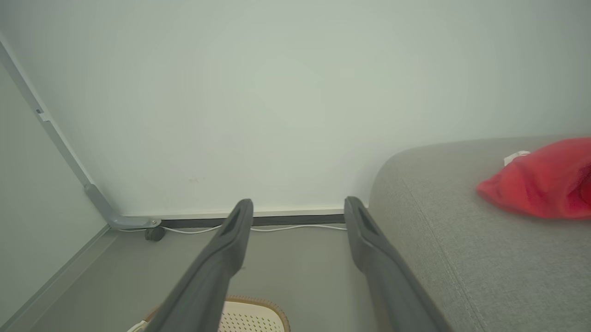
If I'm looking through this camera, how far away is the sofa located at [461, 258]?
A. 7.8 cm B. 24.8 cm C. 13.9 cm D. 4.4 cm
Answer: B
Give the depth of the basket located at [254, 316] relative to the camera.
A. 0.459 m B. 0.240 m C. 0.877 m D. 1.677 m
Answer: A
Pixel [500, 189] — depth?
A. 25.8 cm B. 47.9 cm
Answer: A
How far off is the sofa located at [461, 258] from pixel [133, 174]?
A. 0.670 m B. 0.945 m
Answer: B
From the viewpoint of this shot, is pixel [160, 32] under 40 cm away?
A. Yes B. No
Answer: B
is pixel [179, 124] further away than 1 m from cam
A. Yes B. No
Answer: B
